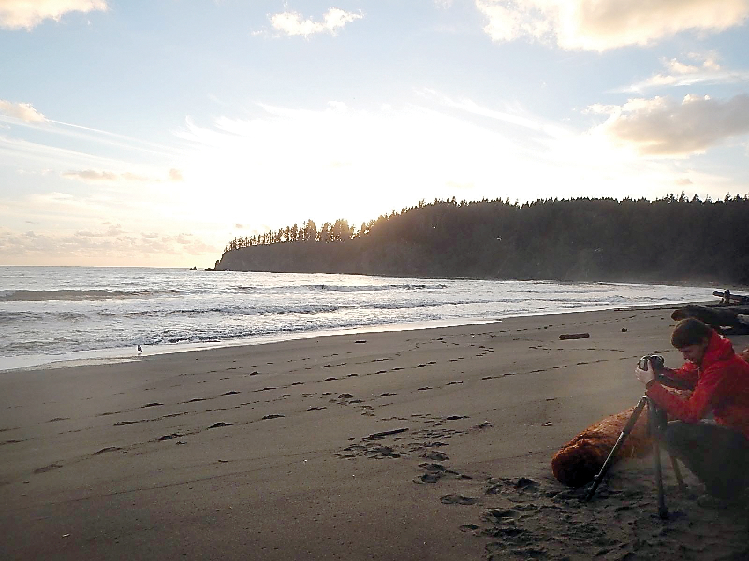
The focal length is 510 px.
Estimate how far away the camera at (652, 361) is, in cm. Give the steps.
Edges: (637, 362), (664, 361)
True span ≈ 14.6 cm
Span in pixels = √((664 − 637)² + (362 − 361)²) = 27 px
Distance from the camera = focal length × true span / span in pixels = 510 × 14.6 / 27 = 275.8 cm
